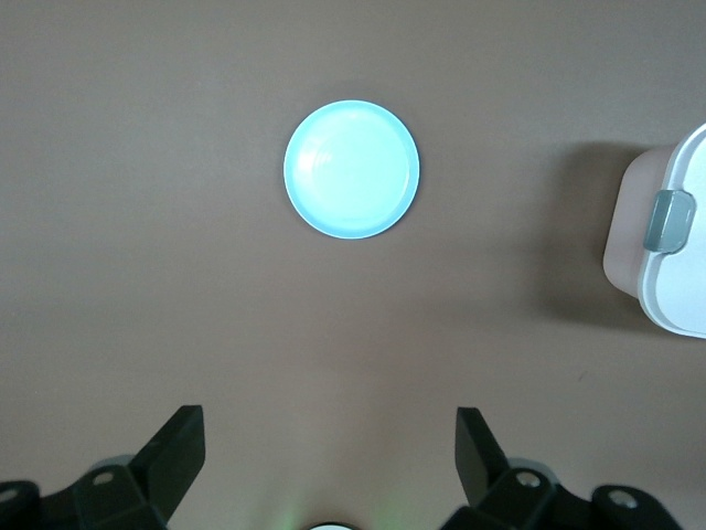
point column 512, row 368 depth (centimetres)	64.5
measured depth of point column 646, row 400 (centimetres)	64.4
viewer distance to point column 590, row 179 (centimetres)	58.9
real distance point column 512, row 368 to point column 635, row 318 (centimetres)	19.2
camera range to point column 47, row 166 (centimetres)	62.2
Euclidean point column 646, row 400–point column 590, row 179 (centimetres)	34.8
